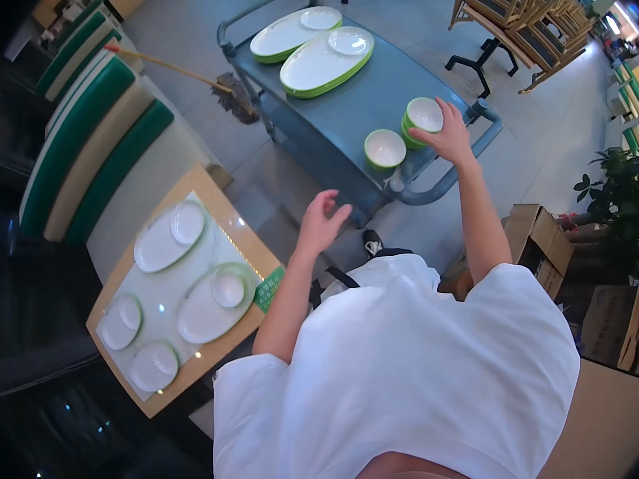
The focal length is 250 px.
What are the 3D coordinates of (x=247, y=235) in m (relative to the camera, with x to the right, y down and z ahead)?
(-0.236, -0.013, 0.779)

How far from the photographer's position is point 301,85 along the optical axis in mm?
634

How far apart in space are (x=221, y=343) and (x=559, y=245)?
148.5cm

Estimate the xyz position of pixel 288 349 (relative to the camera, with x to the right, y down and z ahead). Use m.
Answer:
(-0.053, 0.181, 0.374)

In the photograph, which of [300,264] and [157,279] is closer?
[300,264]

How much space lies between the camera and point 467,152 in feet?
1.215

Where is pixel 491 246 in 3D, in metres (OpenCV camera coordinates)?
(0.292, 0.011, 0.345)

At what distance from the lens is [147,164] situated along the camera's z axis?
106.3 centimetres

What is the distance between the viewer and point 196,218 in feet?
2.476

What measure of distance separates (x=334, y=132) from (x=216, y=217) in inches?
18.40

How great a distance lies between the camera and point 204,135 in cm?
164.4

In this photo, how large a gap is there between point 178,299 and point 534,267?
4.783ft

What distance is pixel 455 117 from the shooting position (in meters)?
0.402

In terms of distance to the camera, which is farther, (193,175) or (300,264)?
(193,175)

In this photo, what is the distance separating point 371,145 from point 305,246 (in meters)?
0.329

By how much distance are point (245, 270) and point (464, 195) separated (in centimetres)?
63.4

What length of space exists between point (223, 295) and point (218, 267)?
104 mm

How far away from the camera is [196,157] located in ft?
3.517

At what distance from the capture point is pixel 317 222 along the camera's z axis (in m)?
0.457

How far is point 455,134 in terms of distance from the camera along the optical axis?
0.384m
